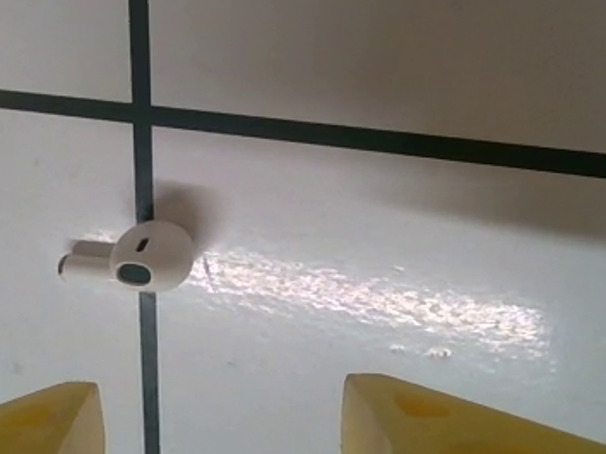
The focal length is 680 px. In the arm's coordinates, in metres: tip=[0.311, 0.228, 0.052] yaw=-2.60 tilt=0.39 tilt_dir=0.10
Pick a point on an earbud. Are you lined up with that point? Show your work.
Earbud: at (149, 259)
Going straight down, the gripper lands at: (292, 284)
Offset right in the image ≈ -0.026 m
Offset up in the image ≈ 0.005 m
Image right, in the arm's axes = (cos(yaw), sin(yaw)) = (cos(-2.60), sin(-2.60)) = (-0.857, -0.516)
Image up, in the arm's axes = (-sin(yaw), cos(yaw)) = (0.516, -0.857)
Move = offset right * image right + offset up * image up = -0.026 * (-0.857, -0.516) + 0.005 * (0.516, -0.857) = (0.025, 0.009) m
Goal = tip + move = (0.311, 0.228) + (0.025, 0.009) = (0.336, 0.237) m
Length of the move = sqrt(0.025^2 + 0.009^2) = 0.027 m
Lined up (within 0.02 m)? 0.027 >= 0.02, so no
